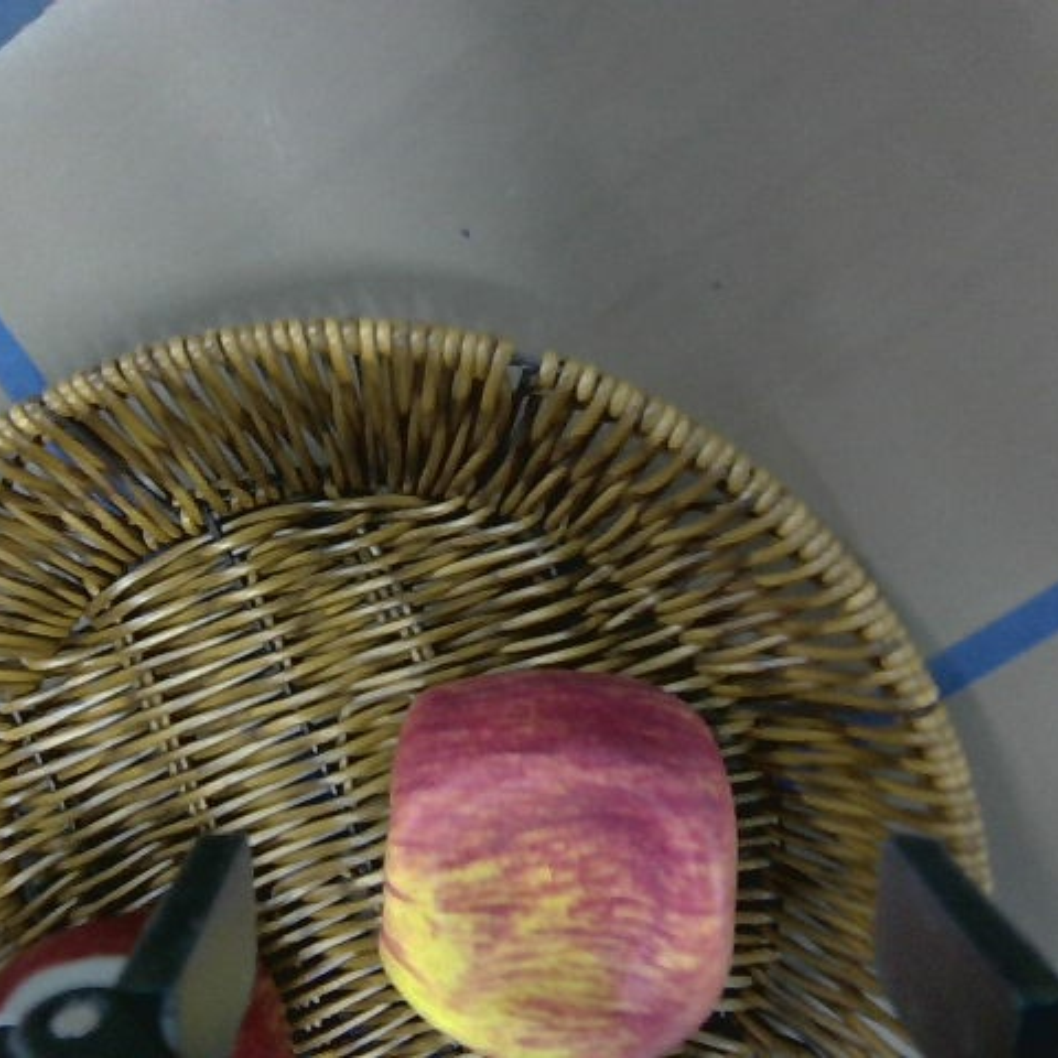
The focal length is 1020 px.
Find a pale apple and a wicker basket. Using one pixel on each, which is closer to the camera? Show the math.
Pale apple: at (558, 860), depth ~ 16.2 cm
Wicker basket: at (188, 576), depth ~ 22.0 cm
Compare the depths: 16.2 < 22.0
Closer to the camera: pale apple
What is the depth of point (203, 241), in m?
0.219
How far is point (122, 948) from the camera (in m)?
0.201
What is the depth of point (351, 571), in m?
0.219
